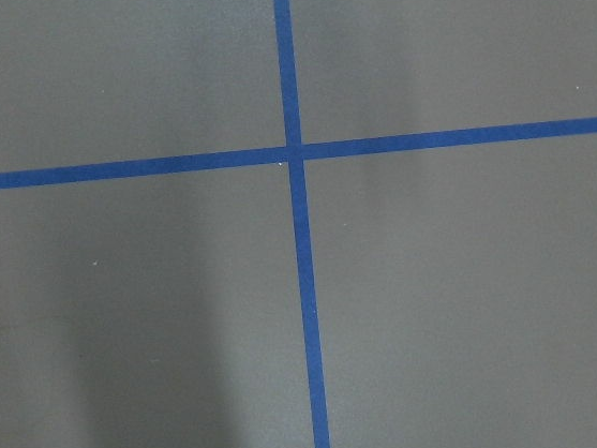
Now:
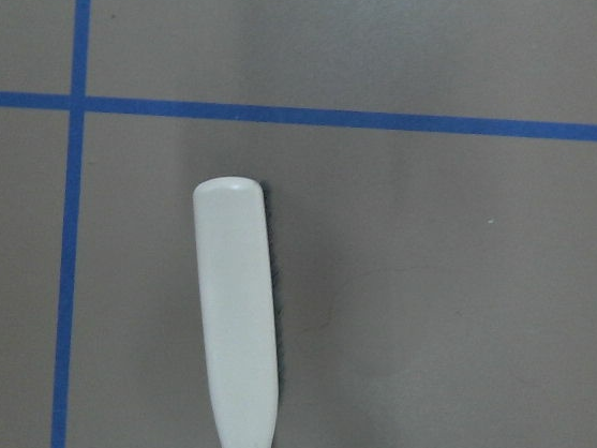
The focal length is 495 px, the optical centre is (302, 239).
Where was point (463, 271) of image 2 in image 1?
[80, 317]
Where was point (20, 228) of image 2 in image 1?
out of view
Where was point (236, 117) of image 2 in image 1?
out of view
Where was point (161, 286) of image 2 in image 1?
out of view
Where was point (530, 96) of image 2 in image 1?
[108, 139]
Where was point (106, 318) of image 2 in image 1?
out of view
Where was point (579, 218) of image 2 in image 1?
[179, 247]
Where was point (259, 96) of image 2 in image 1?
out of view
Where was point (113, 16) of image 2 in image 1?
out of view
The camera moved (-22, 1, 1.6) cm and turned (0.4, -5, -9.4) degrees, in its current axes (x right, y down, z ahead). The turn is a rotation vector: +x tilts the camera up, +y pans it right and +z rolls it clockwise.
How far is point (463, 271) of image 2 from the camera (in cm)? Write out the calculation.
Same point in image 1: (80, 317)
Lens distortion: small
Without the rotation = (80, 317) rotated by (-0.4, 5, 9.4) degrees = (120, 285)
Shift in x = 120 − 463 = -343 px
Pixels from centre = 120 − 302 = -182 px
Depth = (focal length × move right − pixels from centre × move ahead) ÷ shift = (495 × (-22) − (-182) × 1.6) ÷ (-343) = (-10890 − (-291.2)) ÷ (-343) = -10598.8 ÷ (-343) = 30.9 cm
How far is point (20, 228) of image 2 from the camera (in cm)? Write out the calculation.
Same point in image 1: out of view, so can't triangulate
Estimated depth ≈ 32.5 cm
